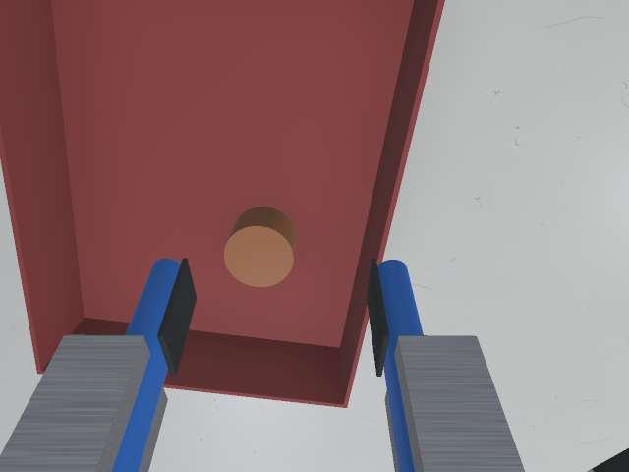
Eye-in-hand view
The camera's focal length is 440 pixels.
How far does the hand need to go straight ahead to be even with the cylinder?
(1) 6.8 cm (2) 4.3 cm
(1) 6.8 cm
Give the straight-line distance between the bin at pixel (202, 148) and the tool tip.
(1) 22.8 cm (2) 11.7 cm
(2) 11.7 cm
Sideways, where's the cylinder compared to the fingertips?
Left 1.6 cm
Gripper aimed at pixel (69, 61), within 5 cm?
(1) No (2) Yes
(1) No
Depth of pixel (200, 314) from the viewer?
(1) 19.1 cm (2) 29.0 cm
(2) 29.0 cm
